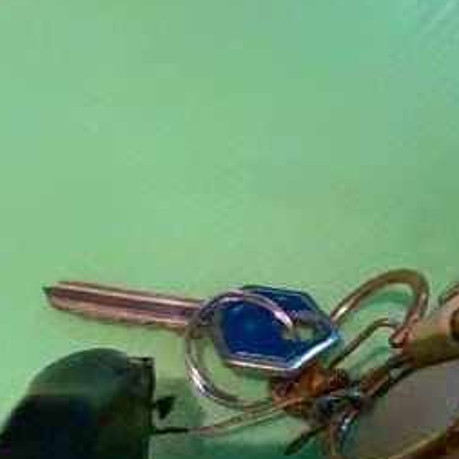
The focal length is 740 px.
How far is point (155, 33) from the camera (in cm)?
15.4
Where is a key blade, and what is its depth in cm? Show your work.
Position in the image: (73, 296)
Opposite edges: (47, 295), (192, 315)
Size in pixels = sqrt((192 - 47)**2 + (315 - 295)**2) = 146 px
True size ~ 2.4 cm
Depth = focal length * true size / size in pixels = 740 * 2.4 / 146 = 12.2 cm
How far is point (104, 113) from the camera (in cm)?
14.1
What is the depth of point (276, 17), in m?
0.161
